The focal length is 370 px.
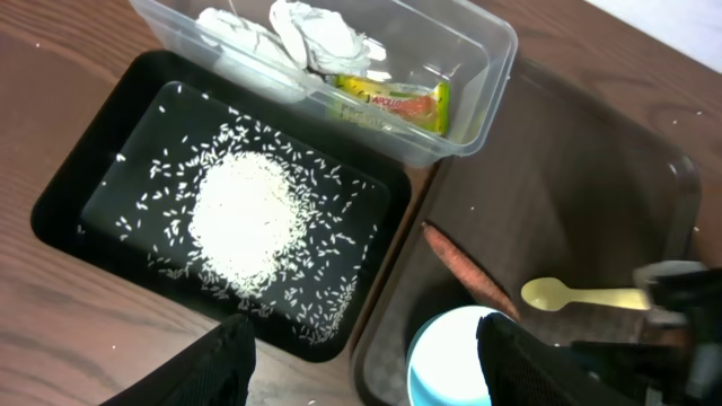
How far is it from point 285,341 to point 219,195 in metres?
0.15

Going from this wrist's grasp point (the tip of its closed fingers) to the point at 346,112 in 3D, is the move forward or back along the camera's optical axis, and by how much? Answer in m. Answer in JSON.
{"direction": "forward", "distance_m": 0.208}

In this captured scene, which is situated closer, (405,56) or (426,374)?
(426,374)

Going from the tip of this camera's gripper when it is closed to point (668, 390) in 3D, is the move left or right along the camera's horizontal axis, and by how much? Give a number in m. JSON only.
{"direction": "right", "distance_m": 0.183}

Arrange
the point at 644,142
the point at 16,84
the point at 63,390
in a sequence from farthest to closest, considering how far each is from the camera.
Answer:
the point at 644,142 → the point at 16,84 → the point at 63,390

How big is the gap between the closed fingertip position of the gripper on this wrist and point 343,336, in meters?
0.26

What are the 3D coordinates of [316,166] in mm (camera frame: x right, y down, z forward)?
(-47, -37, 364)

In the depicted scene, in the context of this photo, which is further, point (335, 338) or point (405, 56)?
point (405, 56)

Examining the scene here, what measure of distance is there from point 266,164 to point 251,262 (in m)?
0.10

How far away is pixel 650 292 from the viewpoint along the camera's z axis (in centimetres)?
23.9

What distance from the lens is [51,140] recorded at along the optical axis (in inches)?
12.95

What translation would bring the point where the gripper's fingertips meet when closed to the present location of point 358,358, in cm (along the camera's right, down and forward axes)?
(-0.4, 11.1, 24.8)

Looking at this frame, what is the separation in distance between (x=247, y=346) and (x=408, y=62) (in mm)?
361

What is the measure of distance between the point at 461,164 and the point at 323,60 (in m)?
0.18

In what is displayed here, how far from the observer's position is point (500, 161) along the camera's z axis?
40.7 centimetres

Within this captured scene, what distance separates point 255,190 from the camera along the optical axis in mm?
350

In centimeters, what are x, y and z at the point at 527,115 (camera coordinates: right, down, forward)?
(19.0, -10.2, 42.3)

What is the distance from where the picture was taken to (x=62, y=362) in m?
0.30

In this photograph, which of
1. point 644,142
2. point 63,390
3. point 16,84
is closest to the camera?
point 63,390

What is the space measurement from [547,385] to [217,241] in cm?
32.2

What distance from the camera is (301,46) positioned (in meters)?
0.34

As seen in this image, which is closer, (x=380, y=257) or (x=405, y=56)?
(x=380, y=257)

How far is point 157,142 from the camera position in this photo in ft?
1.12

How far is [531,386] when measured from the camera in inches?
2.70

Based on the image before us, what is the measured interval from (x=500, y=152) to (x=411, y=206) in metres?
0.12

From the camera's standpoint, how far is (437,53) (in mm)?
374

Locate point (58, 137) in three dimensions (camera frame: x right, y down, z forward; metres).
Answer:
(-0.279, -0.061, 0.330)
